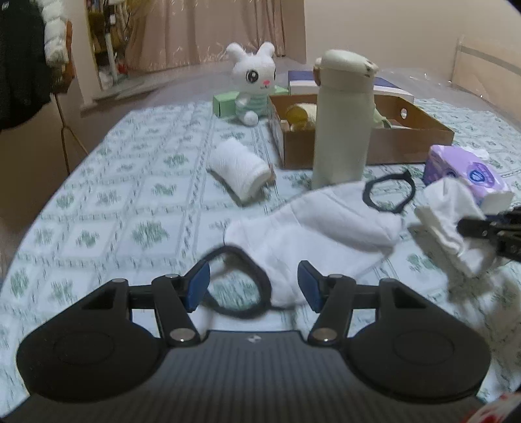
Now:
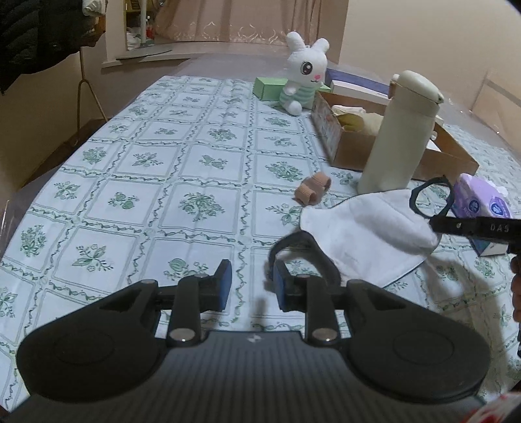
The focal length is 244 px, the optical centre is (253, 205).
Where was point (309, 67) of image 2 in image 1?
[255, 74]
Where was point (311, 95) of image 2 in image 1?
[265, 101]
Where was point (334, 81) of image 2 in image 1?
[291, 82]
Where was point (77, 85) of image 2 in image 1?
[59, 132]
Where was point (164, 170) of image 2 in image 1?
[122, 205]
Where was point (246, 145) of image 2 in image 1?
[197, 166]
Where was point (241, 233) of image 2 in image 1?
[183, 255]
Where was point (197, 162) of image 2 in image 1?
[149, 192]
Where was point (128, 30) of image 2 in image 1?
[101, 70]
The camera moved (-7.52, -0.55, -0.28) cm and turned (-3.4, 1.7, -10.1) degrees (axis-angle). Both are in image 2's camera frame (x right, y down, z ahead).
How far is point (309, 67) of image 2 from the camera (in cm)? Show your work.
Same point in image 1: (255, 74)
Lens distortion: too large to triangulate
Estimated depth ≈ 43.3 cm
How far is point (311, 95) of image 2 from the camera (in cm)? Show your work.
Same point in image 1: (265, 101)
Lens distortion: too large to triangulate
Estimated depth ≈ 50.2 cm
